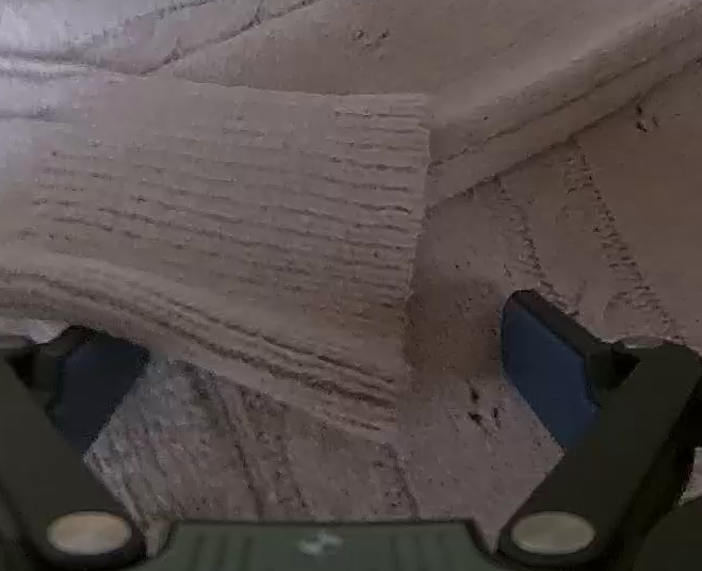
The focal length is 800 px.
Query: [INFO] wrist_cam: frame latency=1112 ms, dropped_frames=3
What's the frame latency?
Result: 1112 ms
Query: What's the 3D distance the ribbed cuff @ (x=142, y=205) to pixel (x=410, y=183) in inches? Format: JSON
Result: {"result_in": 2.2}
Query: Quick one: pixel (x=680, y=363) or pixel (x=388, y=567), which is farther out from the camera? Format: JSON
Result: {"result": "pixel (x=680, y=363)"}
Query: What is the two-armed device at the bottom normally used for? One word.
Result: Grasping
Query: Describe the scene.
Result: A gripper with two dark arms and blue pads reaches toward pale, beige-pink knitted fabric. A wide ribbed section lies across the middle, over more textured fabric. The lighting is fairly dim.
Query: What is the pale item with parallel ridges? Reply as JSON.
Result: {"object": "ribbed knit cuff"}
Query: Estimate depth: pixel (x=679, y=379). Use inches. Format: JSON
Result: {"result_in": 3.6}
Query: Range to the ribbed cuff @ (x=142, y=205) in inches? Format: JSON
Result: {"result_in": 6.2}
